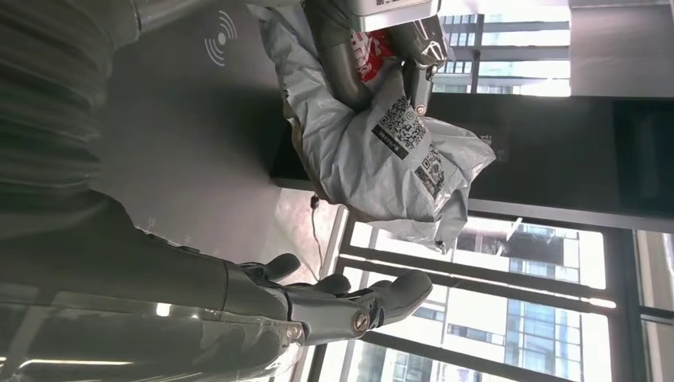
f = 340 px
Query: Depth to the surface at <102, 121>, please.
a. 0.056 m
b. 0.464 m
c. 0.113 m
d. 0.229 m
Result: d.
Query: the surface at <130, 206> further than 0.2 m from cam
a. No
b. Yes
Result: b.
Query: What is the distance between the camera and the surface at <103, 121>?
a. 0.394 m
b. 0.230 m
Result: b.
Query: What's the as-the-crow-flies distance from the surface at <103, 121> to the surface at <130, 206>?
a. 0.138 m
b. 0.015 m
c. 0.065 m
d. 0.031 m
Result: c.
